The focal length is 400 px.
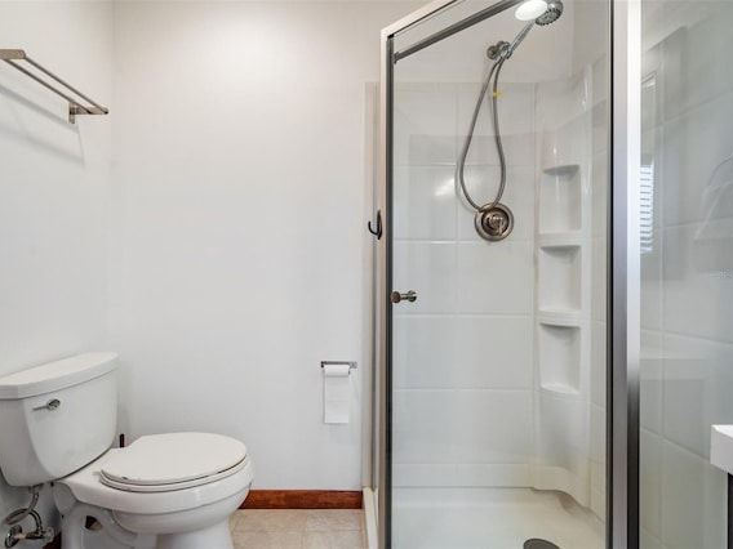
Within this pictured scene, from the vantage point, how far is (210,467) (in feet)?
3.96

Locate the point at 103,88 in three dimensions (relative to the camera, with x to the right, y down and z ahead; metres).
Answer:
(-1.12, -0.80, 1.64)

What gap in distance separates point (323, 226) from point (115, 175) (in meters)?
0.94

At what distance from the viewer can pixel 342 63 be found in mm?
1738

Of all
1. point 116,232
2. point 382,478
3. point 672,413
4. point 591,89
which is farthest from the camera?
point 116,232

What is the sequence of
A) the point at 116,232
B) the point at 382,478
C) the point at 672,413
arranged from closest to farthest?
the point at 672,413 < the point at 382,478 < the point at 116,232

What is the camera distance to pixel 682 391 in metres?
0.97

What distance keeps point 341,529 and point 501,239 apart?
132 cm

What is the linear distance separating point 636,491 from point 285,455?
1333mm

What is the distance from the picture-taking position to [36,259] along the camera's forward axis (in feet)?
4.23

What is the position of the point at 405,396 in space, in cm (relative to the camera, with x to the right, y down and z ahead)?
(14, 45, 149)

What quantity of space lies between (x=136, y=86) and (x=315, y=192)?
0.92 meters

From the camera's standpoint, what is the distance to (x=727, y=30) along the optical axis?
92 cm

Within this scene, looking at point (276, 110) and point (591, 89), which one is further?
point (276, 110)

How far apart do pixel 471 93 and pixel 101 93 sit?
5.01ft

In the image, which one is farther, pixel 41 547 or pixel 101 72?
pixel 101 72

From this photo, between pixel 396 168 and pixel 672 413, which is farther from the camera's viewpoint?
pixel 396 168

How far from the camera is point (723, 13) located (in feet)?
3.03

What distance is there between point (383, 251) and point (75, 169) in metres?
1.23

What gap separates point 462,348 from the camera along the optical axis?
158 cm

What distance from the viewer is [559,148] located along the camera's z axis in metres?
1.42

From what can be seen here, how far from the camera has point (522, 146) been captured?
1496mm

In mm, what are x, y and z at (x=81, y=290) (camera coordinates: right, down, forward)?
(-1130, 63, 1514)
